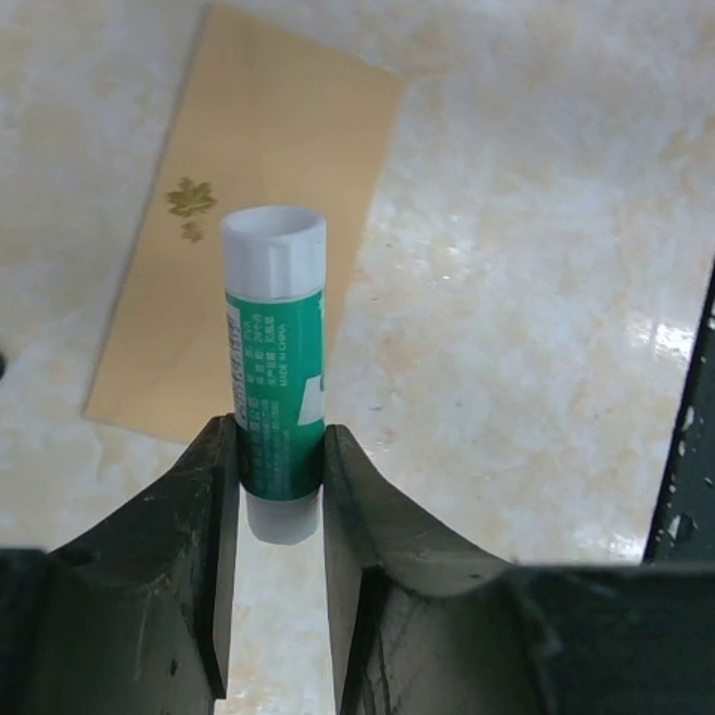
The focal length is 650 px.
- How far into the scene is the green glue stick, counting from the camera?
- 11.3 centimetres
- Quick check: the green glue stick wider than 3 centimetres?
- nope
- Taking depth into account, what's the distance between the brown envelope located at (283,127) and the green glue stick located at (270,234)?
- 24.5 centimetres
